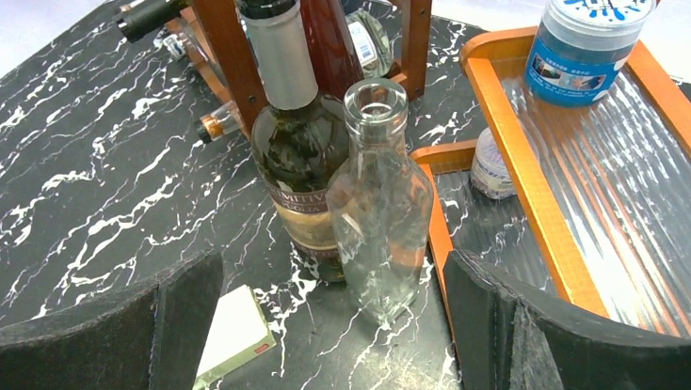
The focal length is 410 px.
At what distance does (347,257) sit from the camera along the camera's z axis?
0.940ft

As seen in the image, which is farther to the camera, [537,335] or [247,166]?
[247,166]

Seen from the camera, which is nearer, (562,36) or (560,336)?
(560,336)

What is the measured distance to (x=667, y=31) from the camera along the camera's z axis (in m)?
0.545

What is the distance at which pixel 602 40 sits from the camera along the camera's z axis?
10.23 inches

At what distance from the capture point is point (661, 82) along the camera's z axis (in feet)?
1.002

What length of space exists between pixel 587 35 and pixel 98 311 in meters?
0.300

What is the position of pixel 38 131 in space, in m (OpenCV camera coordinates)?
(-0.427, -0.089, 0.575)

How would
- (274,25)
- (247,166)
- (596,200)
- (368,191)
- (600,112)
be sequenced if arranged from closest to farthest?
1. (274,25)
2. (368,191)
3. (596,200)
4. (600,112)
5. (247,166)

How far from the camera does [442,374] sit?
0.354 meters

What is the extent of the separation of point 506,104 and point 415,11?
7.29 inches

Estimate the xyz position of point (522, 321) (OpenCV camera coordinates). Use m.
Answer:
(0.037, 0.026, 0.083)

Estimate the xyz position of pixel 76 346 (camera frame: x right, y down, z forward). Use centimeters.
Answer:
(-4.6, 2.6, 6.9)

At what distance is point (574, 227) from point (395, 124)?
5.92 inches

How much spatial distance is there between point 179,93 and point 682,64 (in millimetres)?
682

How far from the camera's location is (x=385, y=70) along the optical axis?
1.707ft

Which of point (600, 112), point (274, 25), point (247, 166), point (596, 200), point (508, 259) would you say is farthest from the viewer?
point (247, 166)

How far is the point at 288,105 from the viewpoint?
0.234 metres

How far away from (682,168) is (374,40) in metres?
0.345

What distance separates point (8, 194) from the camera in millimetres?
518

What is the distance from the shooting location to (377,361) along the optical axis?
36.6cm

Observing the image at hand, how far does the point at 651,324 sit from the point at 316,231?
0.218 m
